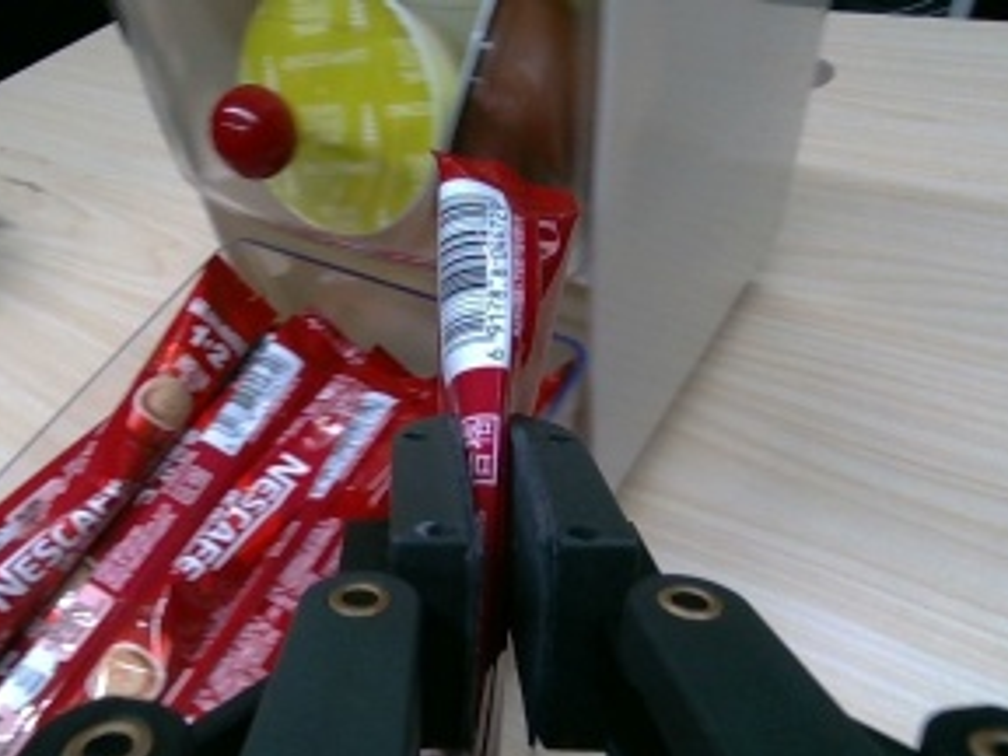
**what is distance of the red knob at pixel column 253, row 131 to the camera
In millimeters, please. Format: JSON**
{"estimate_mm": 143}

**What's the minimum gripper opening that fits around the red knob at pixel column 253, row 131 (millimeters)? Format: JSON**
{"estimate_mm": 16}

